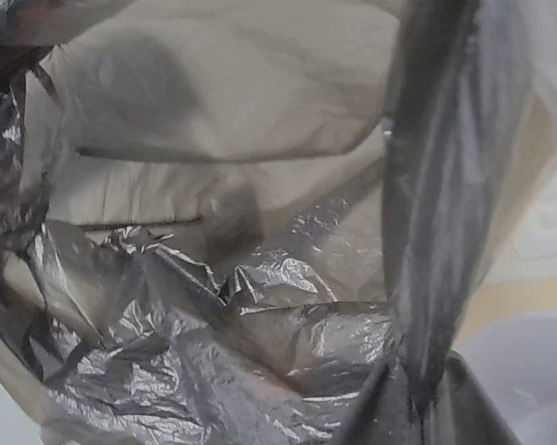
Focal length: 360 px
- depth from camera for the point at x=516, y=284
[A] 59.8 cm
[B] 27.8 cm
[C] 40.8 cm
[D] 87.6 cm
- A
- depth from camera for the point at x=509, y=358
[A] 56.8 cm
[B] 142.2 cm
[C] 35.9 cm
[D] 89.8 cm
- C
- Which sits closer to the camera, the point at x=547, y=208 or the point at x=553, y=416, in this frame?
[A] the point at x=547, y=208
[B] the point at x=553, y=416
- B
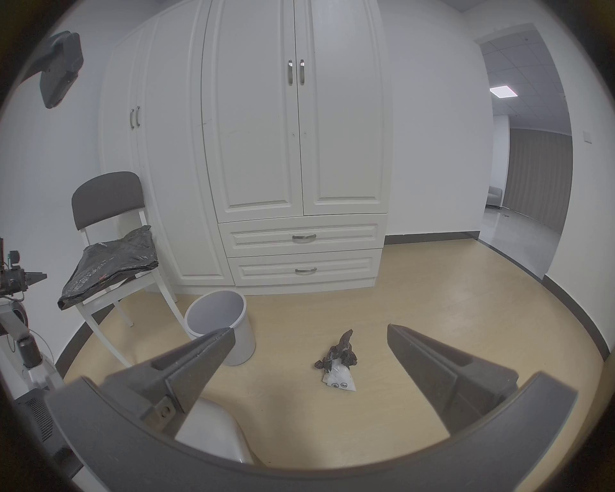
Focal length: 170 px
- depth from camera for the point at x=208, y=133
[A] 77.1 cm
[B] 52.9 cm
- B
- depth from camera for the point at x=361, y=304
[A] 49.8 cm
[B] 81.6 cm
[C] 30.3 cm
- B
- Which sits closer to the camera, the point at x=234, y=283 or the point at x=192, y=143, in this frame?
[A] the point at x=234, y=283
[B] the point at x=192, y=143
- B
